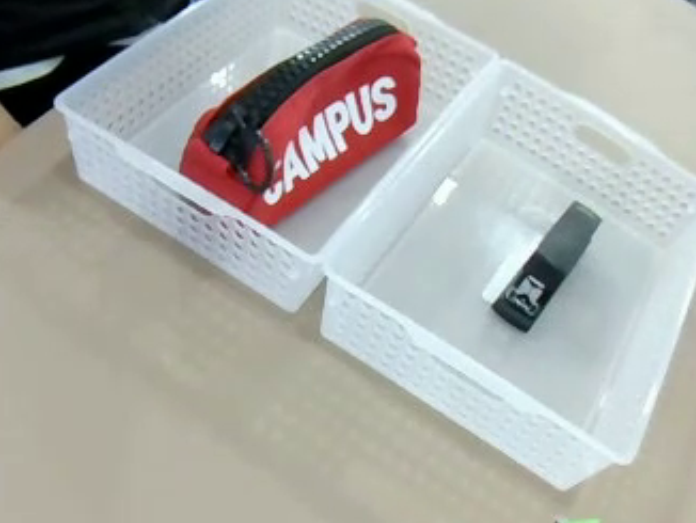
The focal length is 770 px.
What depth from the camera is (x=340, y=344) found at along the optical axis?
50.4 cm

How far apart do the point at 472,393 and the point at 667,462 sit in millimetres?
177

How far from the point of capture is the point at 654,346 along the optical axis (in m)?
0.50

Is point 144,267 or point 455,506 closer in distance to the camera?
point 455,506

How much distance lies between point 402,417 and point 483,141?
0.28 metres

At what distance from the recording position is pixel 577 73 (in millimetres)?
777

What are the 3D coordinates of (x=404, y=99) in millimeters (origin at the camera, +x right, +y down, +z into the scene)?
(46, -130, 612)

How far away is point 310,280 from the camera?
0.47 metres

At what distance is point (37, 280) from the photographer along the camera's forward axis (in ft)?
1.60

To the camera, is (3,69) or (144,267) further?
(3,69)

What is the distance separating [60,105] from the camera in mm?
487

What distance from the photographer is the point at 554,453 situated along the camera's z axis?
45.2 centimetres

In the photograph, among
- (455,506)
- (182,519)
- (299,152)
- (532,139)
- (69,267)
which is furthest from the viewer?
(532,139)

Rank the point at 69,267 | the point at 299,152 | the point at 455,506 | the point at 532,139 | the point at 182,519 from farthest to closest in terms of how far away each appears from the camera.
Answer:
the point at 532,139 → the point at 299,152 → the point at 69,267 → the point at 455,506 → the point at 182,519

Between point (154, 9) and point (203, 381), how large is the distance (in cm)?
44.4

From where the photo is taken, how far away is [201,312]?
19.73 inches

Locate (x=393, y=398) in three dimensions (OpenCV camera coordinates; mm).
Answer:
(30, 87, 494)

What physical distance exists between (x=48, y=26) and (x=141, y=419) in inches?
16.26

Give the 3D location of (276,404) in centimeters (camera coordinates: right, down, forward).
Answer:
(-4.4, 8.8, 47.2)

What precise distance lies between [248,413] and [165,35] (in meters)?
0.29

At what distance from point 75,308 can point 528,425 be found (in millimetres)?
294

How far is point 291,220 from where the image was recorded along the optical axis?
56.6 centimetres

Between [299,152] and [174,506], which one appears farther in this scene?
[299,152]
